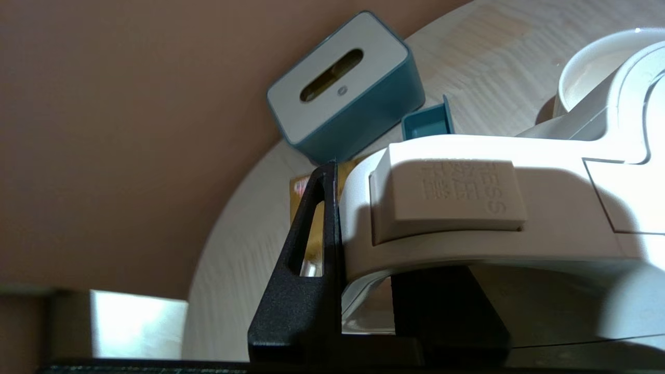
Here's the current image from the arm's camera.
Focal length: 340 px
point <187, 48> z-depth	0.37 m.
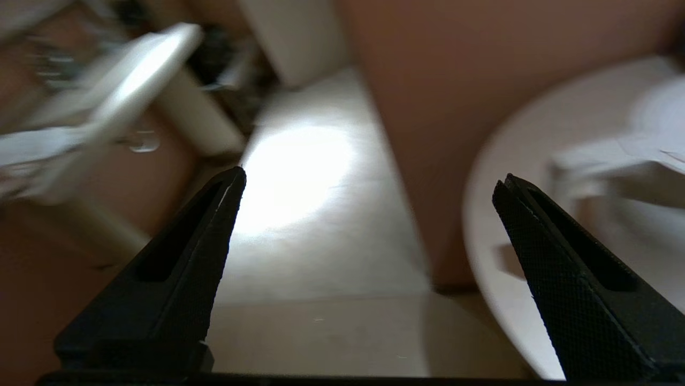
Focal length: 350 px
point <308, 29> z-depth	2.30 m.
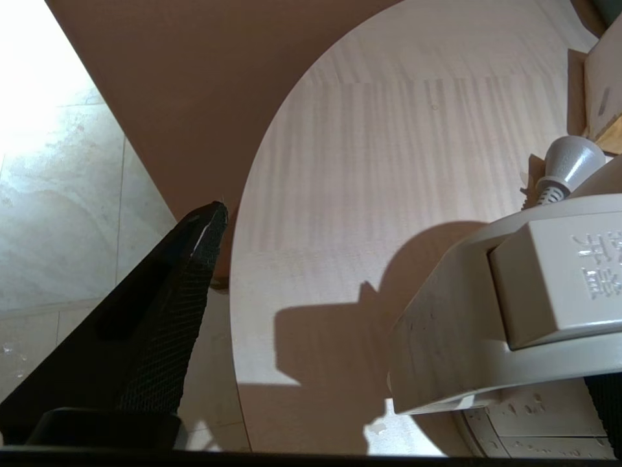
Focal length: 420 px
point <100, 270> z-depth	1.23 m.
